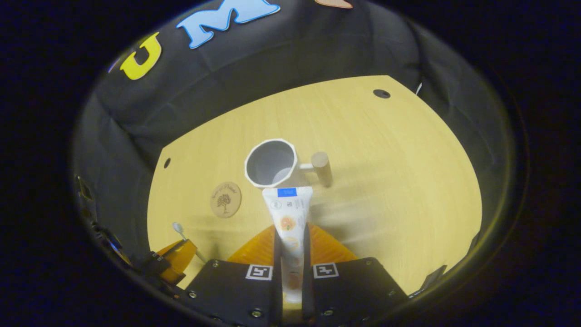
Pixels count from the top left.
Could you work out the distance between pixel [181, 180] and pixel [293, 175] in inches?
17.9 inches.
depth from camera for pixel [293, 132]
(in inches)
14.4 inches.
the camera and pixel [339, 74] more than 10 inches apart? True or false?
True.
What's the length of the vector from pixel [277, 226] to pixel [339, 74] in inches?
24.9 inches.
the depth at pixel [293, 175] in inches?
7.2 inches.
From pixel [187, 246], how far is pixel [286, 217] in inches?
8.6 inches.
